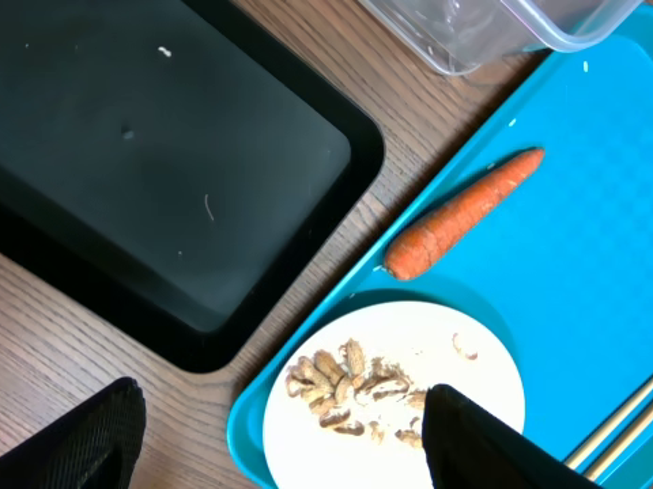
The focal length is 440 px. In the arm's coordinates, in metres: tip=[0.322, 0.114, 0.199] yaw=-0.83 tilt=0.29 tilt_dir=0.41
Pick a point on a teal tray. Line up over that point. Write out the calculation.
Teal tray: at (581, 270)
Where the gripper would land: (254, 242)
Gap right in the picture ≈ 0.238 m
Gap up in the picture ≈ -0.023 m
Picture right, in the arm's axes = (cos(yaw), sin(yaw)) = (cos(-0.83), sin(-0.83)) = (0.675, -0.738)
Picture up, in the arm's axes = (-sin(yaw), cos(yaw)) = (0.738, 0.675)
Move = gap right × picture right + gap up × picture up = 0.238 × (0.675, -0.738) + (-0.023) × (0.738, 0.675) = (0.144, -0.191) m
New position = tip + move = (0.322, 0.114) + (0.144, -0.191) = (0.466, -0.077) m
Length of the move = √(0.144² + (-0.191)²) = 0.239 m
Already lined up (within 0.02 m)? 0.239 ≥ 0.02, so no
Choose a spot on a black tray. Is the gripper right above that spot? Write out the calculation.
Black tray: at (155, 160)
Where the gripper would land: (254, 242)
Gap right in the picture ≈ -0.062 m
Gap up in the picture ≈ 0.052 m
Picture right, in the arm's axes = (cos(yaw), sin(yaw)) = (cos(-0.83), sin(-0.83)) = (0.675, -0.738)
Picture up, in the arm's axes = (-sin(yaw), cos(yaw)) = (0.738, 0.675)
Move = gap right × picture right + gap up × picture up = -0.062 × (0.675, -0.738) + 0.052 × (0.738, 0.675) = (-0.003, 0.081) m
New position = tip + move = (0.322, 0.114) + (-0.003, 0.081) = (0.319, 0.195) m
Length of the move = √((-0.003)² + 0.081²) = 0.081 m
Lined up (within 0.02 m)? 0.081 ≥ 0.02, so no
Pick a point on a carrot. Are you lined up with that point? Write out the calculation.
Carrot: at (430, 237)
Where the gripper would land: (254, 242)
Gap right in the picture ≈ 0.109 m
Gap up in the picture ≈ 0.007 m
Picture right, in the arm's axes = (cos(yaw), sin(yaw)) = (cos(-0.83), sin(-0.83)) = (0.675, -0.738)
Picture up, in the arm's axes = (-sin(yaw), cos(yaw)) = (0.738, 0.675)
Move = gap right × picture right + gap up × picture up = 0.109 × (0.675, -0.738) + 0.007 × (0.738, 0.675) = (0.079, -0.076) m
New position = tip + move = (0.322, 0.114) + (0.079, -0.076) = (0.401, 0.038) m
Length of the move = √(0.079² + (-0.076)²) = 0.110 m
Lined up (within 0.02 m)? 0.110 ≥ 0.02, so no
